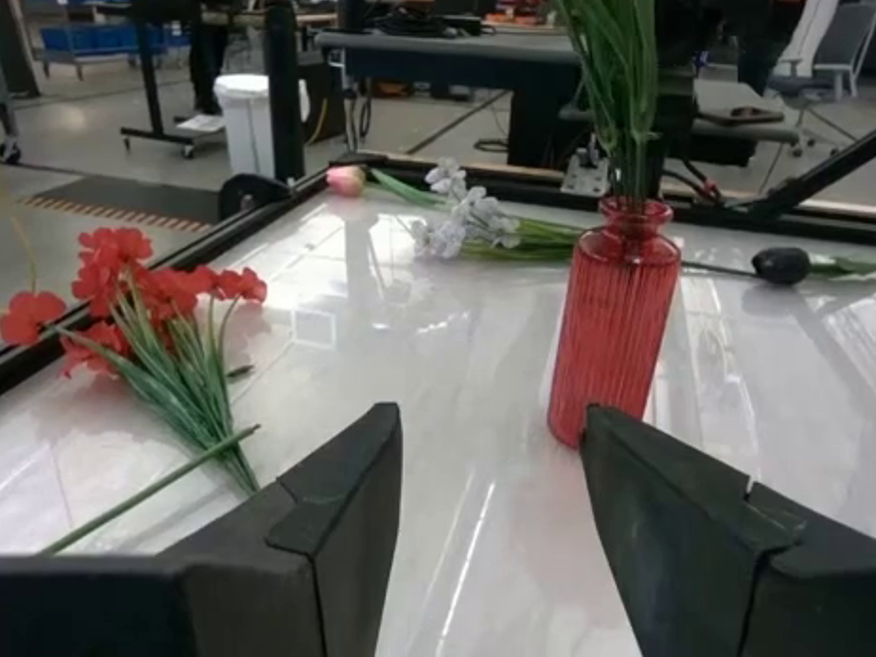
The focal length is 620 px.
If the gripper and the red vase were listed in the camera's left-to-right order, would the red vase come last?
Yes
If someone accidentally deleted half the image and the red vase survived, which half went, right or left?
Left
